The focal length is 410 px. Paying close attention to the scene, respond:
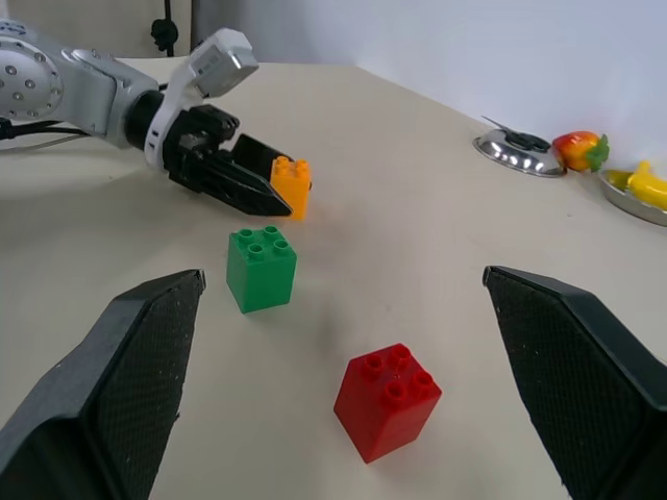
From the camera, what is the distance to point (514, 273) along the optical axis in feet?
0.303

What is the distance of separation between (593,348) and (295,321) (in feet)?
0.666

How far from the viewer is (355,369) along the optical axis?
0.185m

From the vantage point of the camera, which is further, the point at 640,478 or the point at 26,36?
the point at 26,36

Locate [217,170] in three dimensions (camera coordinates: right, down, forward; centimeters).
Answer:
(-8.1, -5.8, 30.1)

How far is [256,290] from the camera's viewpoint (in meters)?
0.242

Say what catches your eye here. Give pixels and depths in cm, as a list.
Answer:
- red cube [388,400]: 17.2 cm
- green cube [262,269]: 23.4 cm

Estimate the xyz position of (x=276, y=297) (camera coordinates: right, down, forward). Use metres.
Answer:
(-0.031, 0.029, 0.254)

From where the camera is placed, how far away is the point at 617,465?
0.061 metres

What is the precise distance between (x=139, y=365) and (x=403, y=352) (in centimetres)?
14.7

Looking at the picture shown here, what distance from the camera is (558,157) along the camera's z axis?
59.6 centimetres

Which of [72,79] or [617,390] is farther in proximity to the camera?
[72,79]

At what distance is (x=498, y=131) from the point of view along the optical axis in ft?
2.141

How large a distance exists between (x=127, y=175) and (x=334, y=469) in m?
0.288

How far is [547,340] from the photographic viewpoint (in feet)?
0.251

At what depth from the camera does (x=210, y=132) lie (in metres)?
0.313

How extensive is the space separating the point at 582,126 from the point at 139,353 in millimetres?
757

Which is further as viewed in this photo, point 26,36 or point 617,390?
point 26,36
